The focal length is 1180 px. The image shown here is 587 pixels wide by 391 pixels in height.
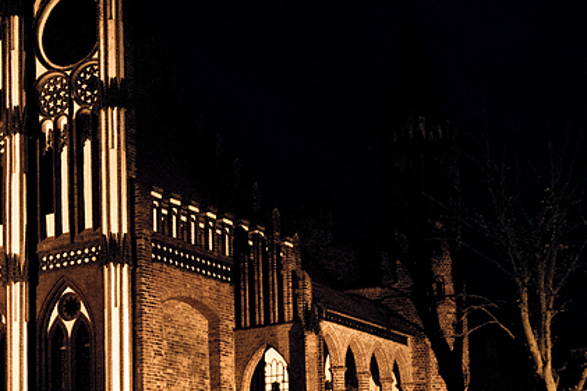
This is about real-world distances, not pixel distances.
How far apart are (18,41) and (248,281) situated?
35.1 feet

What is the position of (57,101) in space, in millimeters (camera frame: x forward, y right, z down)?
(37480, -7492, -2986)

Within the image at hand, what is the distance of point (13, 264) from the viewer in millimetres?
35786

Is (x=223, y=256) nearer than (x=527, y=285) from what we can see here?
No

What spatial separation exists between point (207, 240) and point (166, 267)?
8.89ft

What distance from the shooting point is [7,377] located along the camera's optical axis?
116 feet

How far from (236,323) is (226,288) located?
119 cm

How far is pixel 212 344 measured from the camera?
37.5 metres

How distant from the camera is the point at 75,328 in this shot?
35.4 meters

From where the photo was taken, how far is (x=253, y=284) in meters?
37.8

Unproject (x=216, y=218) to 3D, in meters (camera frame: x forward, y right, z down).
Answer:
(38.69, -2.52, 0.76)

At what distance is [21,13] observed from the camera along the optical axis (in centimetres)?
3834

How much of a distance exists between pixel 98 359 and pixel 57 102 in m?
8.54

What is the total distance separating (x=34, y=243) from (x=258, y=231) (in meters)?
7.08

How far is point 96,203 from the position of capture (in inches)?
1409

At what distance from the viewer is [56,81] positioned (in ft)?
124

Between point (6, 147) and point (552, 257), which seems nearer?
point (552, 257)

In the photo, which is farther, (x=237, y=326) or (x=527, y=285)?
(x=237, y=326)

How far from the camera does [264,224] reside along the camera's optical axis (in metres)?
39.6

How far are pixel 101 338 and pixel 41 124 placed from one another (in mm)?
7561

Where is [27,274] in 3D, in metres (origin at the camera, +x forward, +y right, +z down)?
(35.93, -8.17, 2.42)
